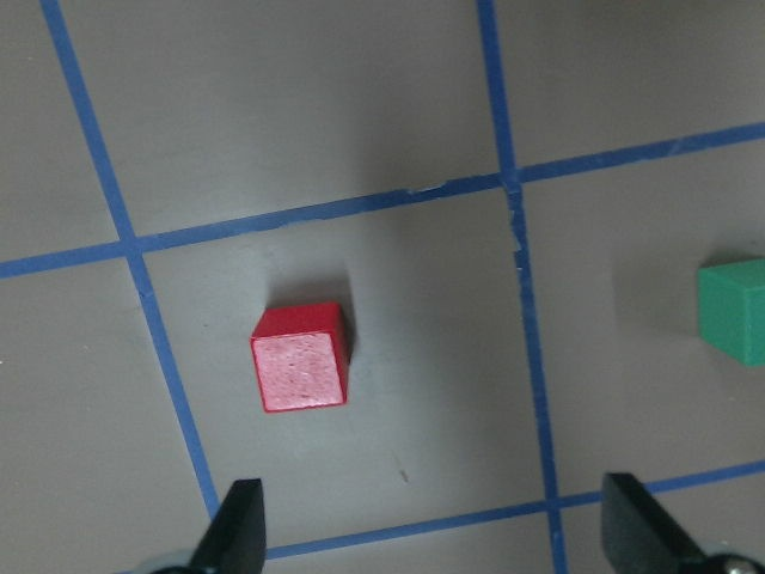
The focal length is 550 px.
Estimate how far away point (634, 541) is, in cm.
12.6
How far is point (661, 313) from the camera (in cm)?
36.9
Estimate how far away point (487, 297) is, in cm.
36.0
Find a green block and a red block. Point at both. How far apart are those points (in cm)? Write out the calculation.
Green block: pixel (732, 289), depth ≈ 33.0 cm
Red block: pixel (299, 343), depth ≈ 31.1 cm
Gap across the image ≈ 25.7 cm
Depth gap = 33.0 − 31.1 = 1.9 cm
Straight-line distance = √(gap across the image² + depth gap²) = √(25.7² + 1.9²) = 25.8 cm
